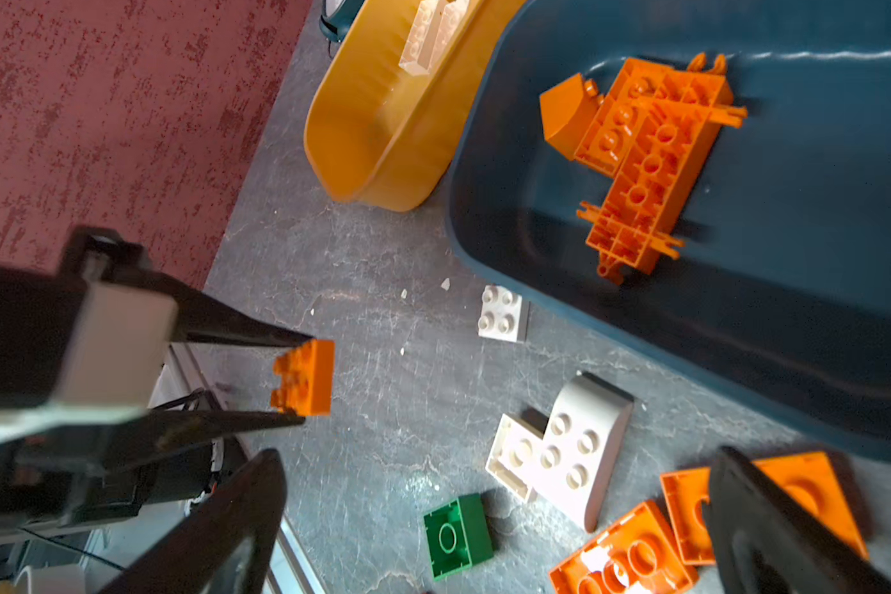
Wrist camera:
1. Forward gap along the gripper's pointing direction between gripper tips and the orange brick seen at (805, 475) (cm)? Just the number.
4.6
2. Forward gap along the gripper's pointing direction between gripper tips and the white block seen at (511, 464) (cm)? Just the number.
10.2
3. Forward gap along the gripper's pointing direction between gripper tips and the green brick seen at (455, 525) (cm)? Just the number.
8.9
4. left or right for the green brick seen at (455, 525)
left
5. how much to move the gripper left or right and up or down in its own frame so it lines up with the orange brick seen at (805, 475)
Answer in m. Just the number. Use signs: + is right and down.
(0.120, 0.061)
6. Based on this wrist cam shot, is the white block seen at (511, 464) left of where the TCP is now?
nope
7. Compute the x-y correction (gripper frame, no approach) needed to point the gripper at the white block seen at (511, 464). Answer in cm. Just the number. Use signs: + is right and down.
(1.2, 13.0)
